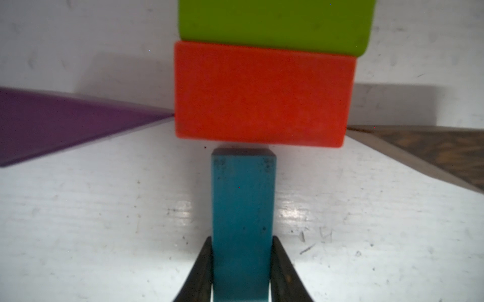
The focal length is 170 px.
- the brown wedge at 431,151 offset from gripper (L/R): Right 70 mm
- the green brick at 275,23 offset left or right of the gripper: Right 10 mm
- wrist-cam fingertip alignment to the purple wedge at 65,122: Left 57 mm, then up 70 mm
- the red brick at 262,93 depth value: 56 mm
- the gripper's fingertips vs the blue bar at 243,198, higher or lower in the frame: Lower
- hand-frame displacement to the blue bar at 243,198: Right 1 mm, then up 34 mm, then back 3 mm
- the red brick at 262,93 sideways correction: Right 7 mm
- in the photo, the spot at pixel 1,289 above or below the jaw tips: Below
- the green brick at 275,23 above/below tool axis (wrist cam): Up 96 mm
